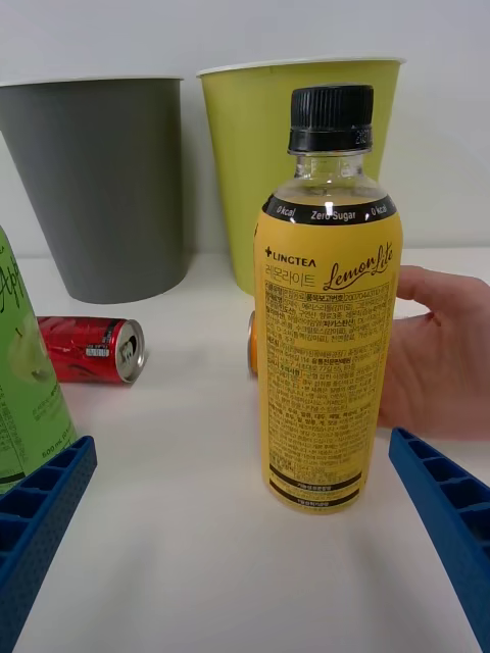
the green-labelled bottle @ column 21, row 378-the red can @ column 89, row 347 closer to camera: The green-labelled bottle
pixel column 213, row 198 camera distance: 55.1 cm
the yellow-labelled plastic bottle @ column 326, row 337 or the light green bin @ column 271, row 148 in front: The yellow-labelled plastic bottle
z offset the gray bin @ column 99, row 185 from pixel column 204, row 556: 18.9 cm
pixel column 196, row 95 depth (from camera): 48.6 cm
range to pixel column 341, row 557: 20.5 cm
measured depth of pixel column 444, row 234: 57.4 cm
